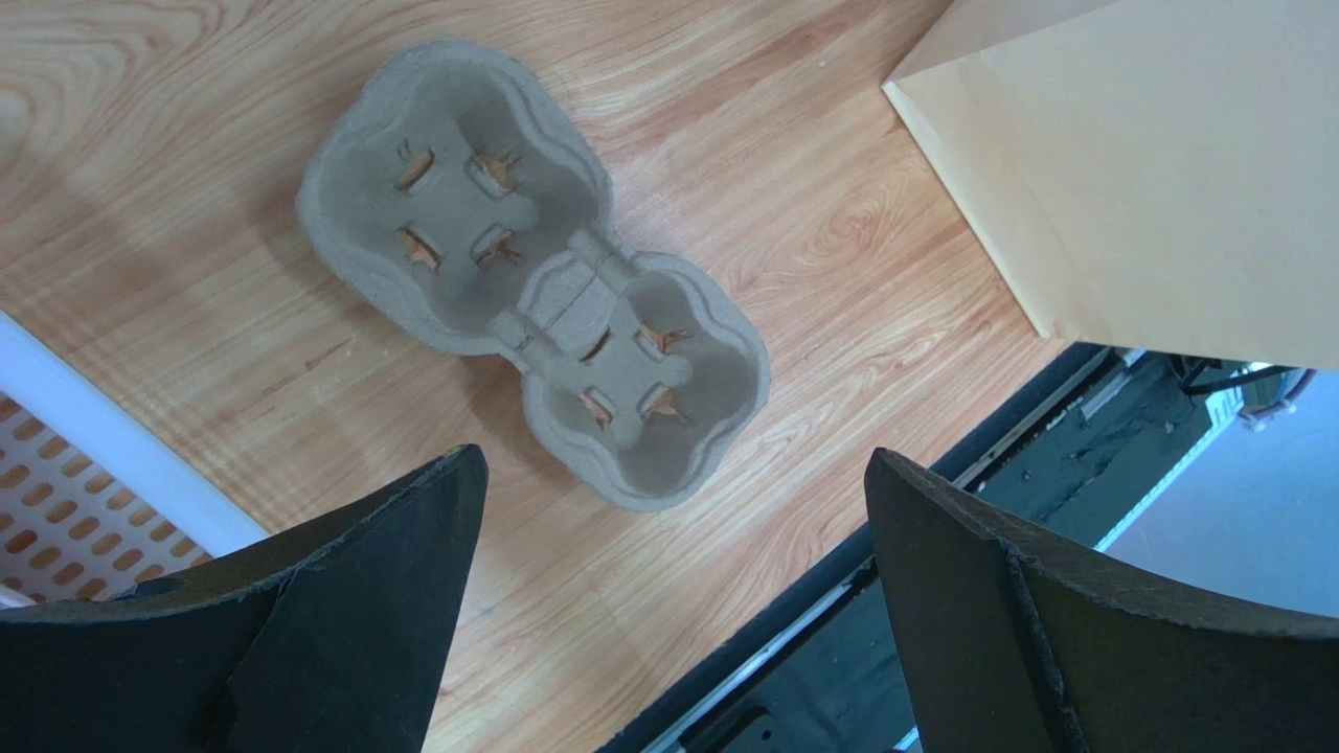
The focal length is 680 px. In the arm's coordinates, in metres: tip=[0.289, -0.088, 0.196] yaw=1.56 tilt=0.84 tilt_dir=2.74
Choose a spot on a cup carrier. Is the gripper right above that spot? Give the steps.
Cup carrier: pixel (534, 315)
Going straight down, the gripper lands at: (538, 389)
Gap right in the picture ≈ -0.002 m
Gap up in the picture ≈ 0.030 m
Picture right, in the arm's axes = (cos(yaw), sin(yaw)) = (cos(1.56), sin(1.56)) = (0.011, 1.000)
Picture up, in the arm's axes = (-sin(yaw), cos(yaw)) = (-1.000, 0.011)
Move = gap right × picture right + gap up × picture up = -0.002 × (0.011, 1.000) + 0.030 × (-1.000, 0.011) = (-0.030, -0.002) m
New position = tip + move = (0.289, -0.088) + (-0.030, -0.002) = (0.259, -0.090) m
Length of the move = √((-0.030)² + (-0.002)²) = 0.030 m
Lined up (within 0.02 m)? 0.030 ≥ 0.02, so no
